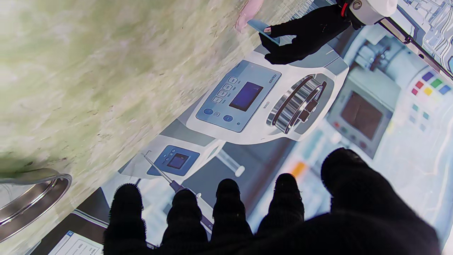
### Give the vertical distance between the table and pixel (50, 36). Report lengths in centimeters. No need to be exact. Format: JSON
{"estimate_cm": 0}

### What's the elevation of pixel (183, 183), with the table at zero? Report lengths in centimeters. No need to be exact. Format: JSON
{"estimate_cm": 14}

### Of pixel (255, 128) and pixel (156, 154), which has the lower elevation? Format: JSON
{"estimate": "pixel (156, 154)"}

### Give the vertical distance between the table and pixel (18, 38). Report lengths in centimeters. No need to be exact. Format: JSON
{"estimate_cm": 0}

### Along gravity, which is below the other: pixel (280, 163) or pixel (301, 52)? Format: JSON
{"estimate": "pixel (301, 52)"}

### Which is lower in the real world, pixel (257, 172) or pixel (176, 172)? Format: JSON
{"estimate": "pixel (176, 172)"}

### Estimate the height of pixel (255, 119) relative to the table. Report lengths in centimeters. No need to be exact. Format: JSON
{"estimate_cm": 18}

